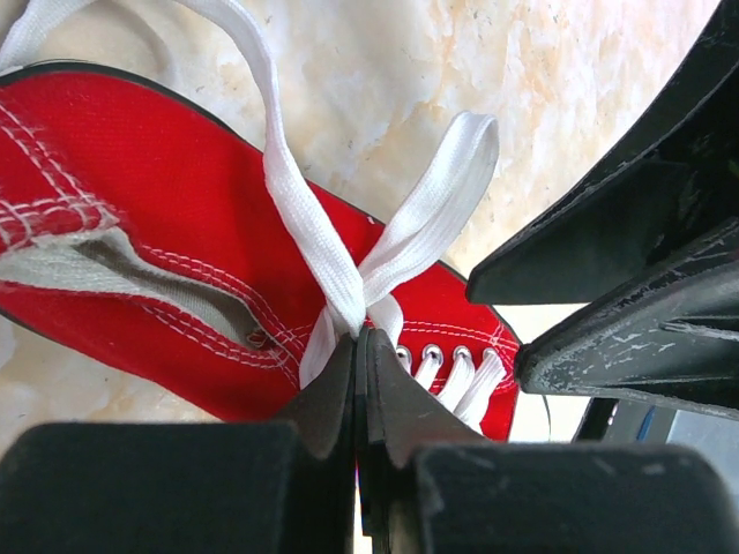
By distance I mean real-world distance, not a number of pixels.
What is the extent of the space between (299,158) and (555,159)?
0.178 m

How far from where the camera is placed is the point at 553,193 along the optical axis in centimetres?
29.5

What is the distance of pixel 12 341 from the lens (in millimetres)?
126

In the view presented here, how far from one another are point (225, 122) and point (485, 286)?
0.096 meters

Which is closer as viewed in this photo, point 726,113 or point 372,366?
point 372,366

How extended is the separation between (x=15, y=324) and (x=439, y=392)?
0.439 ft

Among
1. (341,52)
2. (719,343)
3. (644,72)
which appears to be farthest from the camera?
(644,72)

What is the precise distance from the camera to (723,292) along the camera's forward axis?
117 mm

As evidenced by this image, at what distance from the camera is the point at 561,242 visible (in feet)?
0.491

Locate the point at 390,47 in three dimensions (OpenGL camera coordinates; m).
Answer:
(0.008, 0.092, -0.199)

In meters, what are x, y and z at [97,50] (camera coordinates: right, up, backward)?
(-0.073, 0.061, -0.132)

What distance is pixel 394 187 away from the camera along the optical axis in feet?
0.686

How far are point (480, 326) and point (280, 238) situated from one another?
103 millimetres

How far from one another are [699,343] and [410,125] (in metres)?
0.135

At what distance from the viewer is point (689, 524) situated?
0.103 ft

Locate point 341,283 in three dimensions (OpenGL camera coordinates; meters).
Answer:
(-0.007, -0.002, -0.121)

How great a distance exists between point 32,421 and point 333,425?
104 millimetres

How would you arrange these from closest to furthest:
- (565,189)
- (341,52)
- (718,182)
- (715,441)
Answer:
(718,182) → (341,52) → (565,189) → (715,441)

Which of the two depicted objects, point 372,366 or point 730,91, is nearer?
point 372,366

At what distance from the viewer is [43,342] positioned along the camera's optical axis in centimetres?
13.1

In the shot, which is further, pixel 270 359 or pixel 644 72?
pixel 644 72

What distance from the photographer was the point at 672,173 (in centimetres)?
14.3

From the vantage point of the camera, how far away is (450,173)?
0.142 m
